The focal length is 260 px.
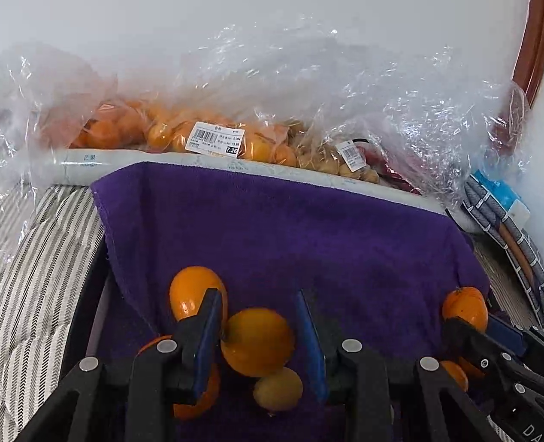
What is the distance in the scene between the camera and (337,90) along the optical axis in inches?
11.78

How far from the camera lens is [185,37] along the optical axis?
0.818ft

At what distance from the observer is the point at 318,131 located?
29.1 centimetres

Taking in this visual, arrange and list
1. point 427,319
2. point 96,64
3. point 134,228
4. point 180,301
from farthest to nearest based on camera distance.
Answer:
1. point 96,64
2. point 427,319
3. point 134,228
4. point 180,301

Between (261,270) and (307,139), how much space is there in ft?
0.578

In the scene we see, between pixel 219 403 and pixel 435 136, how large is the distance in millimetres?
356

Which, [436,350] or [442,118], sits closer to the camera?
[436,350]

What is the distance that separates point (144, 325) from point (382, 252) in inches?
7.78

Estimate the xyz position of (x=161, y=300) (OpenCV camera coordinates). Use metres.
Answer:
(-0.065, 0.046, 0.140)

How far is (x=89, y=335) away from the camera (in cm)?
10.1

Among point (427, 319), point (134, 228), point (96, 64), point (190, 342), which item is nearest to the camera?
point (190, 342)

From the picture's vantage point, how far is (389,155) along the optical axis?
277 mm

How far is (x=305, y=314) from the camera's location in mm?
100

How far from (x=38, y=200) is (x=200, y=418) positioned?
8.89 inches

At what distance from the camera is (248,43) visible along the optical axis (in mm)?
264

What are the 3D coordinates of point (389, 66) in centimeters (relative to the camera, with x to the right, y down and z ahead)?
(15.7, -20.4, 28.1)

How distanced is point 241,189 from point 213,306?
0.118 metres

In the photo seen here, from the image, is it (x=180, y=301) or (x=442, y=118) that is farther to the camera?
(x=442, y=118)

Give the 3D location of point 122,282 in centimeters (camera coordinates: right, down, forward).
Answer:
(-8.2, 3.4, 12.6)

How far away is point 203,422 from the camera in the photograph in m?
0.099

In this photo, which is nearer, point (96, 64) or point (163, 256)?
point (163, 256)

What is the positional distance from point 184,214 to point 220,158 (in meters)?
0.065

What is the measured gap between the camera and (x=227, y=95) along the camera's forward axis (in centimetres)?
28.3
